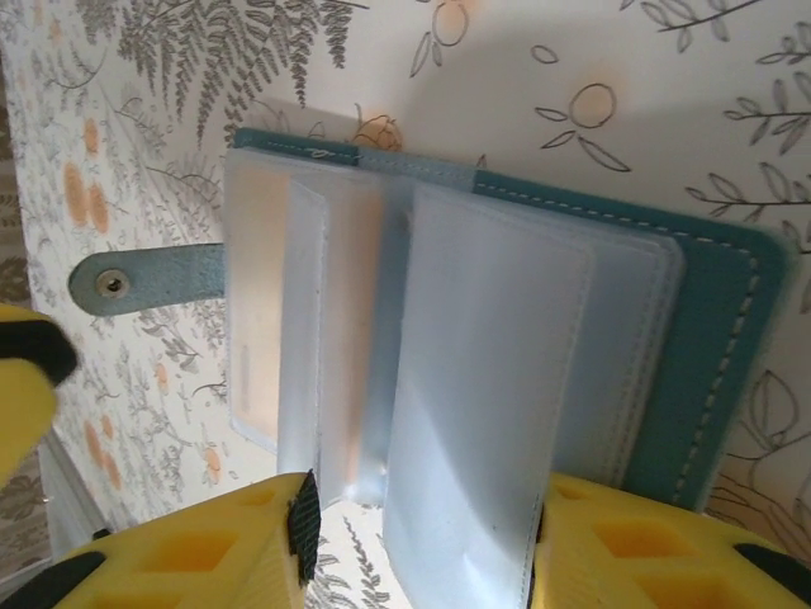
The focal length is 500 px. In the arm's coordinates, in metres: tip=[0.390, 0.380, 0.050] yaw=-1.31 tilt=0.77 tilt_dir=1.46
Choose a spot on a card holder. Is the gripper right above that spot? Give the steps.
Card holder: pixel (507, 319)
Spot straight below the gripper: (441, 476)
Error right in the image ≈ 0.015 m
Error up in the image ≈ 0.034 m
Image right, in the arm's axes = (cos(yaw), sin(yaw)) = (cos(-1.31), sin(-1.31)) = (0.258, -0.966)
Image up, in the arm's axes = (-sin(yaw), cos(yaw)) = (0.966, 0.258)
Move = error right * image right + error up * image up = 0.015 * (0.258, -0.966) + 0.034 * (0.966, 0.258) = (0.037, -0.006) m
Target = tip + move = (0.390, 0.380) + (0.037, -0.006) = (0.427, 0.374) m
Length of the move = sqrt(0.037^2 + (-0.006)^2) = 0.037 m
Lined up (within 0.02 m)? 0.037 >= 0.02, so no
